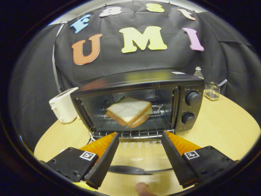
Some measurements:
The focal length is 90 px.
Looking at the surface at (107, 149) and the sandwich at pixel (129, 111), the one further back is the sandwich at pixel (129, 111).
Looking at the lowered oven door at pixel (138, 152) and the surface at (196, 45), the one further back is the surface at (196, 45).
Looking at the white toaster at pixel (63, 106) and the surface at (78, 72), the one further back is the surface at (78, 72).
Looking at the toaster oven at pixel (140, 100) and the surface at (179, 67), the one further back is the surface at (179, 67).
